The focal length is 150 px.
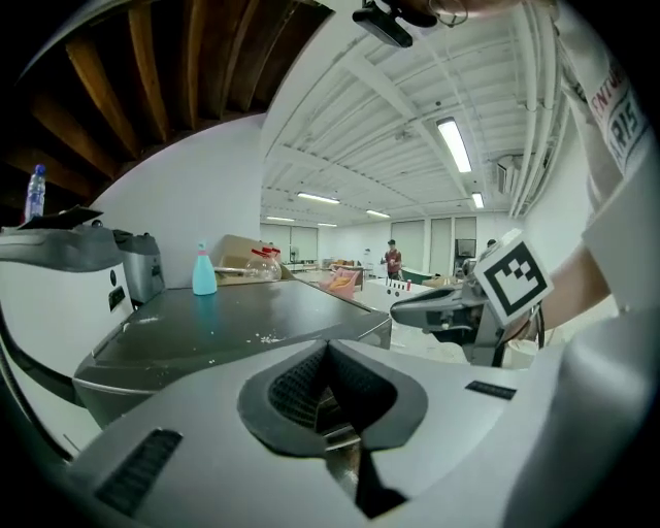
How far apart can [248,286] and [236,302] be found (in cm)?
19.7

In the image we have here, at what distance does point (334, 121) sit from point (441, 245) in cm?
507.5

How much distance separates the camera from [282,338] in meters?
0.247

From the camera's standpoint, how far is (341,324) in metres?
0.309

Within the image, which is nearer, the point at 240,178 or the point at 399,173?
the point at 240,178

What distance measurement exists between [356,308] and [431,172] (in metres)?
3.489

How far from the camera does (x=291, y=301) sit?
44.3 cm

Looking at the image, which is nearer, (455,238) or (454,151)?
(454,151)

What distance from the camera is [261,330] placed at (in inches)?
10.54

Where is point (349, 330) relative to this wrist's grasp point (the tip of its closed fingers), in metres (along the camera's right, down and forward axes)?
(0.034, 0.073, 0.173)

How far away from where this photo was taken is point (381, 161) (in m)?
2.441

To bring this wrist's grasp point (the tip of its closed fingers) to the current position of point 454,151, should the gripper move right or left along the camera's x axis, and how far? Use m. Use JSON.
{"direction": "right", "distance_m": 1.478}

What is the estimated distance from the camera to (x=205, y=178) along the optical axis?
1.122m

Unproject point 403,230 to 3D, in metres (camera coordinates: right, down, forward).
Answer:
(2.747, -1.225, 5.202)

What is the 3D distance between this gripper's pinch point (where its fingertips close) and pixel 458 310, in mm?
133

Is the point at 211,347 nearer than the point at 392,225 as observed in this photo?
Yes

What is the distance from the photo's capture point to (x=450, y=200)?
11.829 ft

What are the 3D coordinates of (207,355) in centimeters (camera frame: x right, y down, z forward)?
(-17.3, 13.2, 17.4)

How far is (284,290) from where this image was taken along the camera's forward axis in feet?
1.828

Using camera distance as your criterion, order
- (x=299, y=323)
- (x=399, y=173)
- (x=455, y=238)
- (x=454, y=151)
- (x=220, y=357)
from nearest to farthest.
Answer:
(x=220, y=357) < (x=299, y=323) < (x=454, y=151) < (x=399, y=173) < (x=455, y=238)

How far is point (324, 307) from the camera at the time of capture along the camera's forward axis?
0.399 meters

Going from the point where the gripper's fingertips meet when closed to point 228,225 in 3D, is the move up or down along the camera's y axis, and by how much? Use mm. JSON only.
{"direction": "up", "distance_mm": 452}

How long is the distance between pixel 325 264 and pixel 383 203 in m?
2.964

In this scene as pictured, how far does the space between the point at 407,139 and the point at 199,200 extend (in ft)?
7.239

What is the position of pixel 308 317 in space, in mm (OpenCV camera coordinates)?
(-42, 119, 341)

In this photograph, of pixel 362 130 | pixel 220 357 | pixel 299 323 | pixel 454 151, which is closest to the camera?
pixel 220 357

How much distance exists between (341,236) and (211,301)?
5.579 metres
